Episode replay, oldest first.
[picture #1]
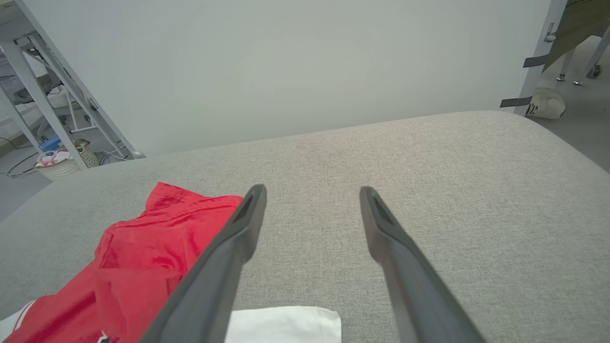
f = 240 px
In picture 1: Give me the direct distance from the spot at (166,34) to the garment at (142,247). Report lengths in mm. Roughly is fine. 525 millimeters
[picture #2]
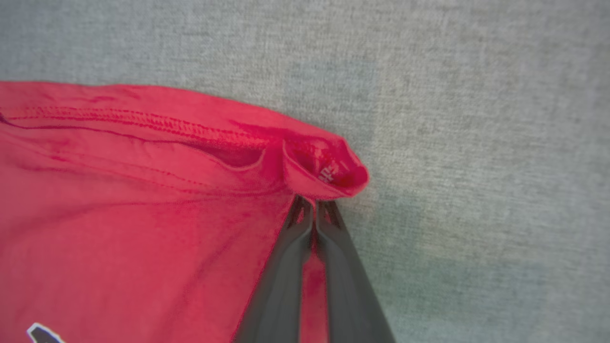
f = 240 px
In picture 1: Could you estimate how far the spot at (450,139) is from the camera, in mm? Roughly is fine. 361 millimeters
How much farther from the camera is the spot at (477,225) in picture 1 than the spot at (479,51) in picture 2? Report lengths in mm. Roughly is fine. 168 millimeters
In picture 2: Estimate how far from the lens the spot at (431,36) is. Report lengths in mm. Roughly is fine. 71 millimeters
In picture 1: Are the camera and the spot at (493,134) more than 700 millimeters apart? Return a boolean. False
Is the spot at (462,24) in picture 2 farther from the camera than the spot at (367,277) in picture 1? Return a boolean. False
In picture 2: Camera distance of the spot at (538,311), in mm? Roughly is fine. 83 millimeters
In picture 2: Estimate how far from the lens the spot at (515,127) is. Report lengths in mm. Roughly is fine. 72 millimeters
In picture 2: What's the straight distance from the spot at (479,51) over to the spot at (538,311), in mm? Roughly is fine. 97 millimeters
